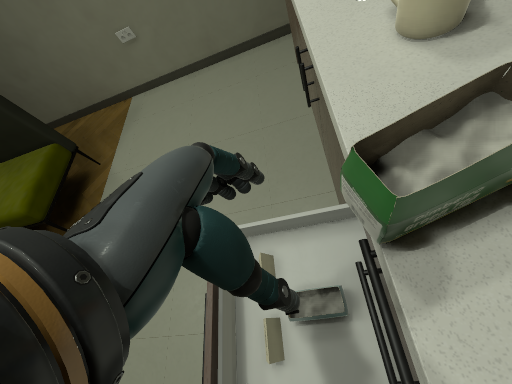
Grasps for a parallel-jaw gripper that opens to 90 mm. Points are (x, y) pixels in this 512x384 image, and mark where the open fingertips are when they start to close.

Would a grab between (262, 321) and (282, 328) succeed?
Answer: Yes

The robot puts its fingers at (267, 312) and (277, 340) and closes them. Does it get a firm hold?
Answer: No

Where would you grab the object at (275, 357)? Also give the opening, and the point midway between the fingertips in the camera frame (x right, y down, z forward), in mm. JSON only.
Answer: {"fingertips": [[260, 338], [285, 332]], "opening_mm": 65, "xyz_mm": [41, 350, 560]}

